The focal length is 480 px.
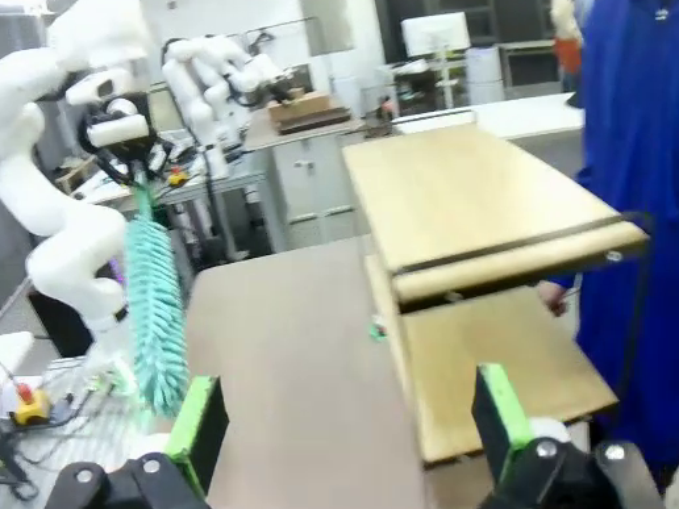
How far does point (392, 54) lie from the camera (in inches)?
241.29

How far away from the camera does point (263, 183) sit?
7.866 feet

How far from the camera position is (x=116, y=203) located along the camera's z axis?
7.442ft

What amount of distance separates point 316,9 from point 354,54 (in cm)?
80.5

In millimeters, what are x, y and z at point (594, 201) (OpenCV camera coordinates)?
(223, -45, 371)

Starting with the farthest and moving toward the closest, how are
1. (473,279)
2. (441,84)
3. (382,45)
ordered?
(382,45) → (441,84) → (473,279)

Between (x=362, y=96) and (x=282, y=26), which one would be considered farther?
(x=362, y=96)

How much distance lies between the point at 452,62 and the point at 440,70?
188 millimetres

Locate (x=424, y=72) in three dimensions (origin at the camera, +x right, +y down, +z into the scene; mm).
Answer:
(1014, -2147, 5269)

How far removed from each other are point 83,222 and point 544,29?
723.3cm

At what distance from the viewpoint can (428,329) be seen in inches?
21.93

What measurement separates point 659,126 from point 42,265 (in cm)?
99.5

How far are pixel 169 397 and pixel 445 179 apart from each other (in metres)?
0.380

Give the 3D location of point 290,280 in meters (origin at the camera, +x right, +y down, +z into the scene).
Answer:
(-0.109, 0.059, 1.046)

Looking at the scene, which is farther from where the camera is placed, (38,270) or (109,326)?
(109,326)

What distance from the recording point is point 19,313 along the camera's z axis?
3.468 meters

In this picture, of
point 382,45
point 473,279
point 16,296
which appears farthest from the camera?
point 382,45

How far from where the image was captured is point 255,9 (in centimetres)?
548.9

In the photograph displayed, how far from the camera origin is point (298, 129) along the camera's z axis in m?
2.315

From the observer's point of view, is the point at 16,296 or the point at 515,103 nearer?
the point at 515,103

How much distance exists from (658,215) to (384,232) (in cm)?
29.9

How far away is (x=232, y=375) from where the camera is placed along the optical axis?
798mm

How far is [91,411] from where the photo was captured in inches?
37.24
